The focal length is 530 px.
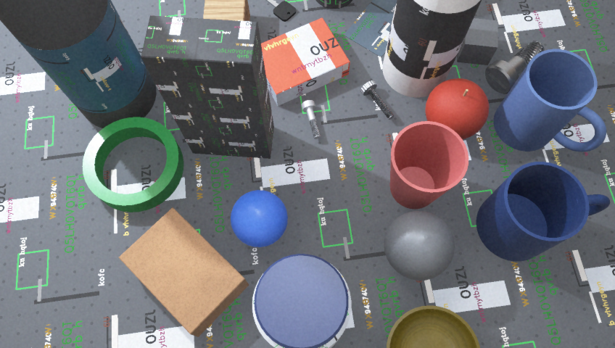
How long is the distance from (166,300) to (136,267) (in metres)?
0.044

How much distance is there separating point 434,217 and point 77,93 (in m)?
0.366

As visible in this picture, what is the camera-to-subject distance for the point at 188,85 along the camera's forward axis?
1.448 ft

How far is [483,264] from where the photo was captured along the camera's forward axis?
0.534 meters

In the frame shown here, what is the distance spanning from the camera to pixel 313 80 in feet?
1.926

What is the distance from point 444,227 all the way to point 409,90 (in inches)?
6.99

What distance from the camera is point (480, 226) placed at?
0.536m

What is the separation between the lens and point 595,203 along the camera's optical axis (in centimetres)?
47.9

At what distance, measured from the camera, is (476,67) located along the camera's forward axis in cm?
61.8

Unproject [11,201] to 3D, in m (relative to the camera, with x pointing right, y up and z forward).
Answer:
(-0.317, -0.030, 0.563)

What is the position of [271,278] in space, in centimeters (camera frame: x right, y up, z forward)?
(-3.0, -8.6, 43.4)

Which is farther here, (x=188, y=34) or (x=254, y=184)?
(x=254, y=184)

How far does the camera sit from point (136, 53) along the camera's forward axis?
1.782ft

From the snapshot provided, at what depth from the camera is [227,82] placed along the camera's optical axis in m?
0.431

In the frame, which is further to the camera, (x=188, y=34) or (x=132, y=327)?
(x=132, y=327)

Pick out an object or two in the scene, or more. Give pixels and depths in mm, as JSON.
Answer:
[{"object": "card", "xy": [373, 26], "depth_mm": 638}, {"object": "ball", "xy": [419, 245], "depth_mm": 475}, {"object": "box", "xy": [212, 83], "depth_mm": 435}, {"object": "jar", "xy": [302, 303], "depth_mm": 426}]

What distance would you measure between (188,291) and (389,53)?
322 mm
